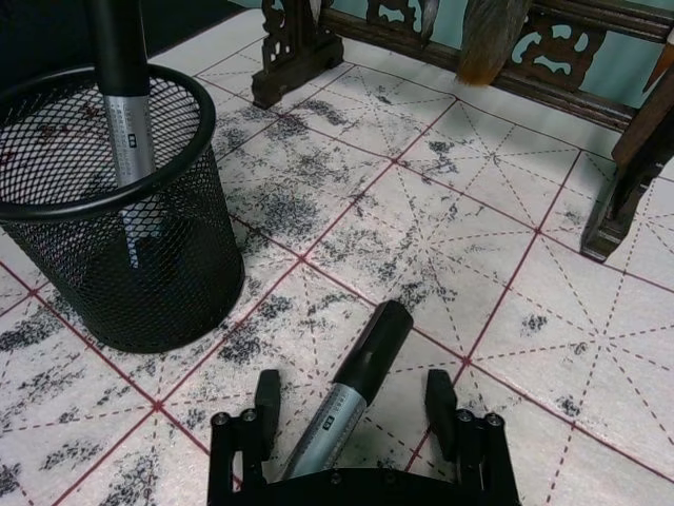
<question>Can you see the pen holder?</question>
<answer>yes</answer>
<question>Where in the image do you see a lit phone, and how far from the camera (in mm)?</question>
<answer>I can't spot any lit phone.</answer>
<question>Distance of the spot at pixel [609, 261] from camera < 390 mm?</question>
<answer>yes</answer>
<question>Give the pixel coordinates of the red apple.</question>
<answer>No red apple in view, so I can't say.</answer>
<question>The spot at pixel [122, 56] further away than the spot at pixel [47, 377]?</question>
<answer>no</answer>
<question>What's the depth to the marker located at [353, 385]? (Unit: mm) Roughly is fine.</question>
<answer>Close to 171 mm.</answer>
